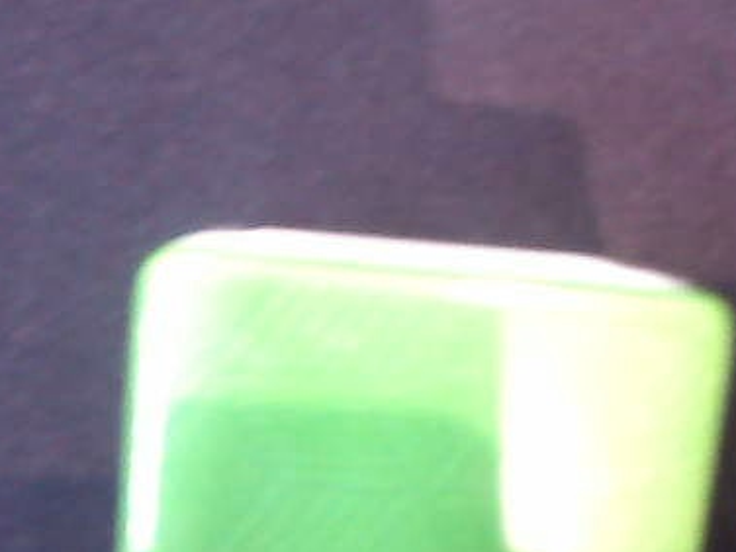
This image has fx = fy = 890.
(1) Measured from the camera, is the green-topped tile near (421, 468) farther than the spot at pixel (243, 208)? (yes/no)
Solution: No
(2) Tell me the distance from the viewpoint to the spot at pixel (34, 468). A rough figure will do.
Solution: 4 inches
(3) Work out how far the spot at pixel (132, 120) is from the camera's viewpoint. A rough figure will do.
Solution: 4 inches
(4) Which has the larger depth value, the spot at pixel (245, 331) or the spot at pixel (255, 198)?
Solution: The spot at pixel (255, 198)
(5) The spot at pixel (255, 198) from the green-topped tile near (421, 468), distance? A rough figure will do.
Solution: 2 inches
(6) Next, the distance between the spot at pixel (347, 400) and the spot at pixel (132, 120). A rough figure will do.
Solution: 2 inches
